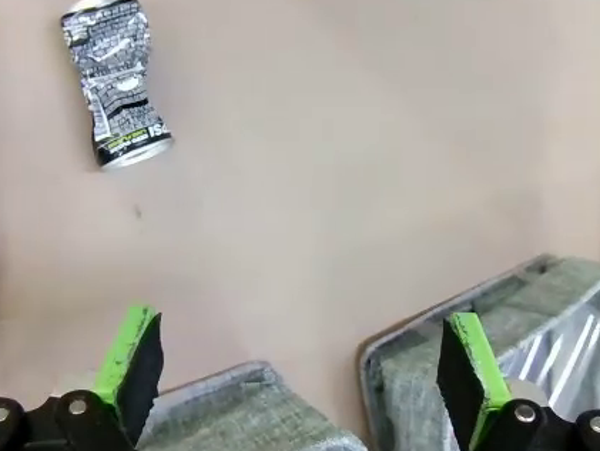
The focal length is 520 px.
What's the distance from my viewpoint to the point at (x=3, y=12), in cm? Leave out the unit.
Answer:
28.1
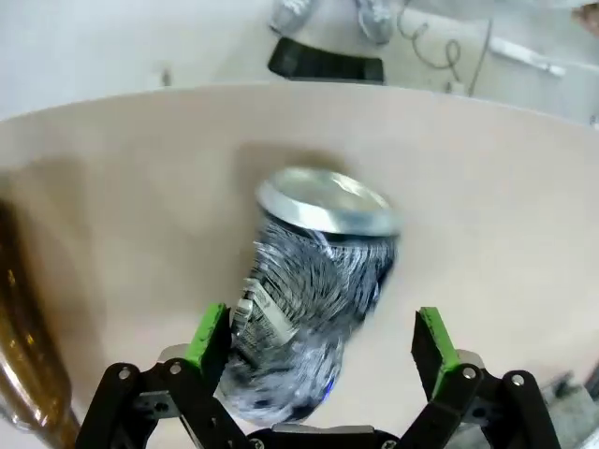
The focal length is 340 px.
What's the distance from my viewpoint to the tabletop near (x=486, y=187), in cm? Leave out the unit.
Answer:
16.4
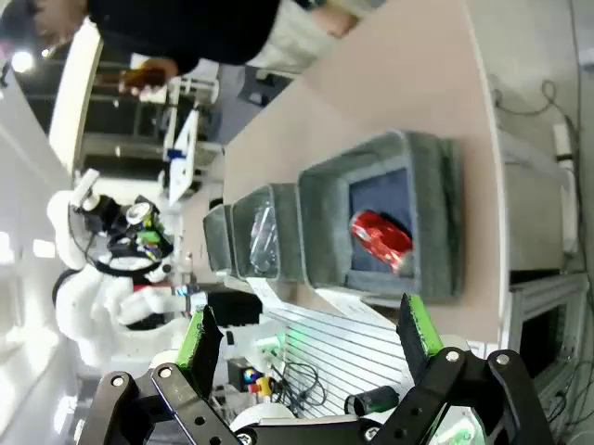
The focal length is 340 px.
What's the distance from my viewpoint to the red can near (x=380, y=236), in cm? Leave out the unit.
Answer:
50.2
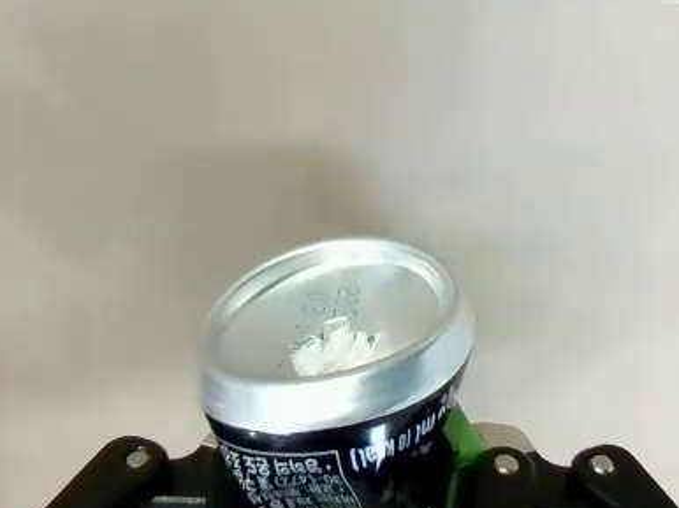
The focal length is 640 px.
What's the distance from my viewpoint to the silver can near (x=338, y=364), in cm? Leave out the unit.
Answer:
10.5
